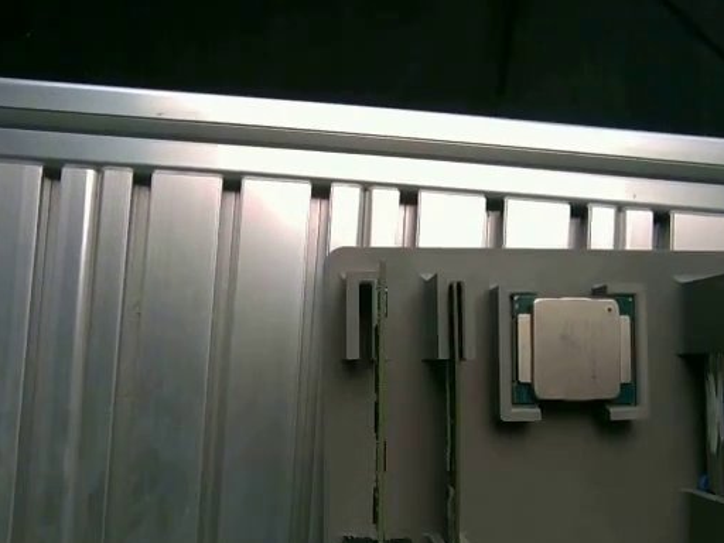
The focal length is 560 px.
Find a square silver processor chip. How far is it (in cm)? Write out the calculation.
Position in the image: (574, 328)
Endpoints: (576, 299), (576, 400)
Size in the image = 400 - 299 = 101 px
Physical size ≈ 4.3 cm
Distance from the camera = focal length * physical size / size in the image = 560 * 4.3 / 101 = 23.8 cm
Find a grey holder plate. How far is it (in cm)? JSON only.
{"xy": [569, 491], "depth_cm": 24.3}
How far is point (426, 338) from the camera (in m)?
0.241
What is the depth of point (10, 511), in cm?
23.7
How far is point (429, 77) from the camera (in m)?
1.133
